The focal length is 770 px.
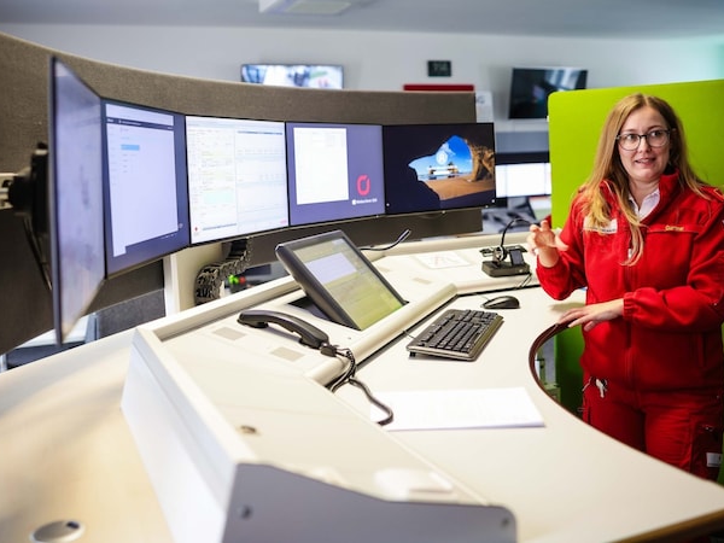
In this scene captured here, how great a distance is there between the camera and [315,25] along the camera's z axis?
6722 mm

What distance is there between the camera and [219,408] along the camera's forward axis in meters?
0.88

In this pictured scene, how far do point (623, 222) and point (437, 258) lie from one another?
712 millimetres

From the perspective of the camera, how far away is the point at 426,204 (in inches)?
107

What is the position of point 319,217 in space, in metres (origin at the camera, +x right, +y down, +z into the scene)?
(-0.13, -0.16, 2.33)

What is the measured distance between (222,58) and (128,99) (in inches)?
199

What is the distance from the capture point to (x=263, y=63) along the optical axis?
21.9 ft

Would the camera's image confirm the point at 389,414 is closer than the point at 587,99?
Yes

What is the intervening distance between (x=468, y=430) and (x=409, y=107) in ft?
6.08

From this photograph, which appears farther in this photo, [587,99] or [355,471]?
[587,99]

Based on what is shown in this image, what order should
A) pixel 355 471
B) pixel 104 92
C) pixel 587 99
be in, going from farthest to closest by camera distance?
pixel 587 99
pixel 104 92
pixel 355 471

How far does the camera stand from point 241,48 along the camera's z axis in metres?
6.66

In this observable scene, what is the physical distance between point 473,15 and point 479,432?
234 inches

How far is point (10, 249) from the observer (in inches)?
51.6

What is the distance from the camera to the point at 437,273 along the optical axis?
7.44ft

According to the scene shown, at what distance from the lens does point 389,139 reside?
8.42 ft

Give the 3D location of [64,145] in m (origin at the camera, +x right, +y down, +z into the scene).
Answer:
(-0.34, -0.14, 0.87)

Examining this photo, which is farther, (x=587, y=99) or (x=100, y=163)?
(x=587, y=99)

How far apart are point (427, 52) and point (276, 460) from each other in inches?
278

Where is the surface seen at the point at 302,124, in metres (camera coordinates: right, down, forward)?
(-0.17, -0.42, 2.19)

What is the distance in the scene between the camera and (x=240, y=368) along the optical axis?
1.16 meters

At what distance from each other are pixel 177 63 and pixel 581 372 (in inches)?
195

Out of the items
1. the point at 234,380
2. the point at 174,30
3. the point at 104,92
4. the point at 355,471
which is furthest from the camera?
the point at 174,30
